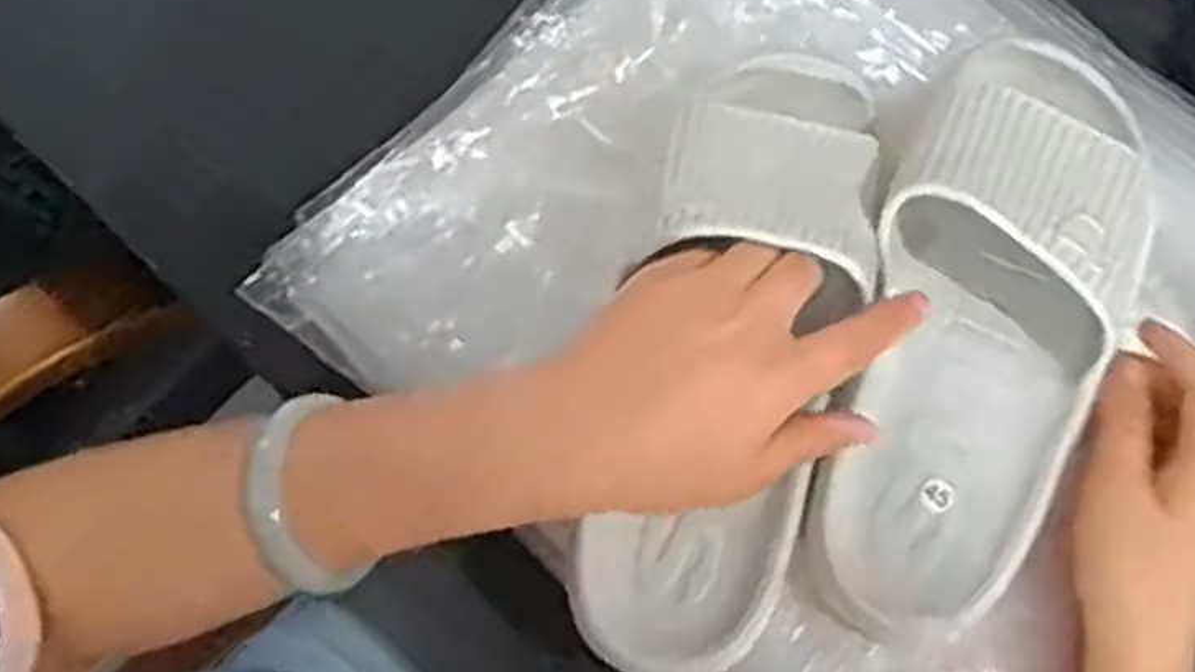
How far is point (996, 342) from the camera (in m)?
0.436
